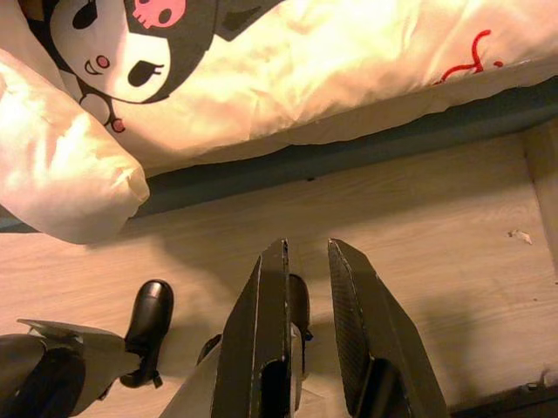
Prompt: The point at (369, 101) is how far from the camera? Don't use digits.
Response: Twenty-eight centimetres

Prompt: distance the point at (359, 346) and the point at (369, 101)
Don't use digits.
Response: Twenty-four centimetres

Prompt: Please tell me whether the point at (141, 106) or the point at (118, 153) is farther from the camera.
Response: The point at (141, 106)

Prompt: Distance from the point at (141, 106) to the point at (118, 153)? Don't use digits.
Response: Eleven centimetres

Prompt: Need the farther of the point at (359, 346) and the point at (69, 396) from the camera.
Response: The point at (69, 396)

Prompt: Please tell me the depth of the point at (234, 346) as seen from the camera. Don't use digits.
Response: Seven centimetres

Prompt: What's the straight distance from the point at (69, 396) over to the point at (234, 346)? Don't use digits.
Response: Thirty-eight centimetres

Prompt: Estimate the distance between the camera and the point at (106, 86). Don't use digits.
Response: Twenty-seven centimetres

